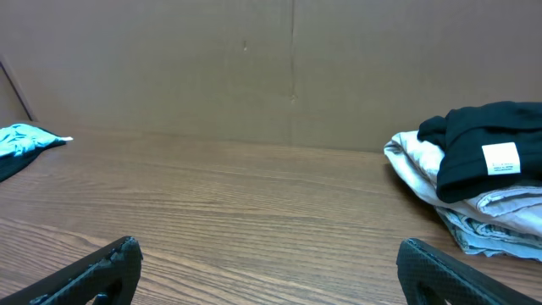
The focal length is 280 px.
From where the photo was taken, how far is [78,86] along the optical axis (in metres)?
0.744

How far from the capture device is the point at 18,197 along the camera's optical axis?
471 millimetres

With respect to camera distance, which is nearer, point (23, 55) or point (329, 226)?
point (329, 226)

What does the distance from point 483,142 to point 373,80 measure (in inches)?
10.72

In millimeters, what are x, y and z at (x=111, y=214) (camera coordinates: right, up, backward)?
(-243, -98, -421)

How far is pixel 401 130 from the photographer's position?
0.569 meters

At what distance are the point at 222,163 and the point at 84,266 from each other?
0.508m

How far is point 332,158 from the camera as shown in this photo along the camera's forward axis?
23.06 inches

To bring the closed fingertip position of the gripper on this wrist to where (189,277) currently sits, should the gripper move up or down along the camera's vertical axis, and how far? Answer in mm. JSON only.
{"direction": "down", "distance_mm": 110}

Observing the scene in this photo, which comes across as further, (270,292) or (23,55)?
(23,55)

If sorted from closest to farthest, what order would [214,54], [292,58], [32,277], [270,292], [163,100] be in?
1. [270,292]
2. [32,277]
3. [292,58]
4. [214,54]
5. [163,100]

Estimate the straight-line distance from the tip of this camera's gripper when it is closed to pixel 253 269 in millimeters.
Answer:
252

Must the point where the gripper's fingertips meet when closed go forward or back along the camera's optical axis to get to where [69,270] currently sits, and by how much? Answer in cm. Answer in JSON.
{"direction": "back", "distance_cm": 2.7}

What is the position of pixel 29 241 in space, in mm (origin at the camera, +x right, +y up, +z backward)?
(-326, -123, -370)

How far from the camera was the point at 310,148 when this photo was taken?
0.635 meters

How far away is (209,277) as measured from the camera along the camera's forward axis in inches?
12.36

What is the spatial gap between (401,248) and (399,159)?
1.344 feet

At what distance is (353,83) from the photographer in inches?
21.63

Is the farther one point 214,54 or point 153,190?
point 214,54

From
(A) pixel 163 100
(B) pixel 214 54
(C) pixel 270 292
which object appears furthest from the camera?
(A) pixel 163 100

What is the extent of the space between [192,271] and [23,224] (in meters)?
0.291

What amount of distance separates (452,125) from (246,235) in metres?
0.324

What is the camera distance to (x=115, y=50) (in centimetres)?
65.5

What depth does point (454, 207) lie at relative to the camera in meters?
0.330

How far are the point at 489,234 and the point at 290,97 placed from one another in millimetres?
410

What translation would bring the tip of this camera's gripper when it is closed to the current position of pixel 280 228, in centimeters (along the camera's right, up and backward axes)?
(1.7, -7.4, -29.3)

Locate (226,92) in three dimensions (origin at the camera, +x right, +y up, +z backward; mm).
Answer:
(-97, 135, -633)
